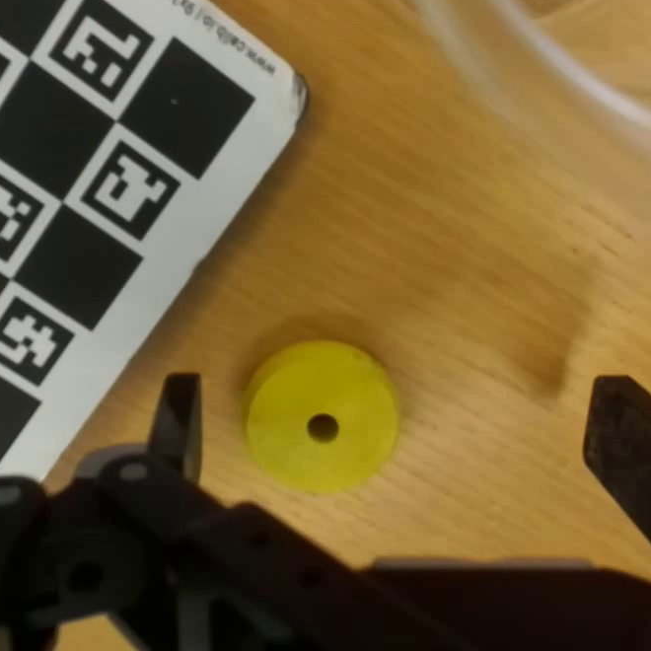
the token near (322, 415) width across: 0.035 metres
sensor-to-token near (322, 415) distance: 0.170 metres
